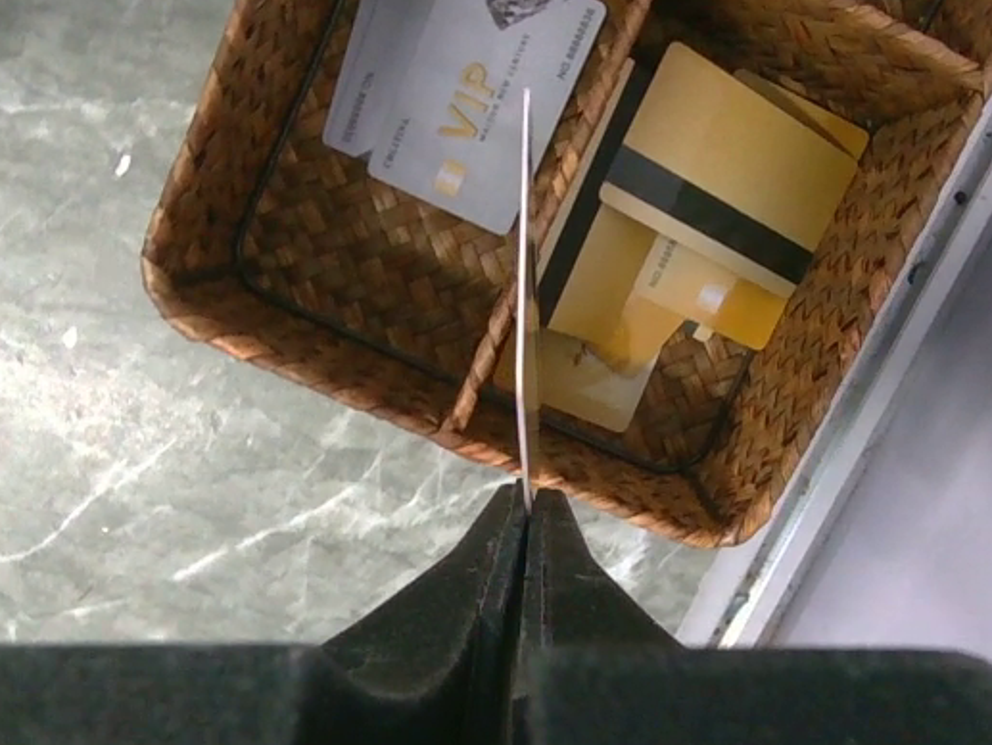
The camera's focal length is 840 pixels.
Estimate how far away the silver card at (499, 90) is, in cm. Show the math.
Actual size: about 5.3 cm
Edges: (415, 52), (559, 117)
Apparent size = sqrt((559 - 415)^2 + (117 - 52)^2) = 158 px
Distance = focal length * actual size / apparent size = 840 * 5.3 / 158 = 28.2 cm
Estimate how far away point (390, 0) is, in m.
0.281
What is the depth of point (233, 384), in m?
0.310
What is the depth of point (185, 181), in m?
0.221
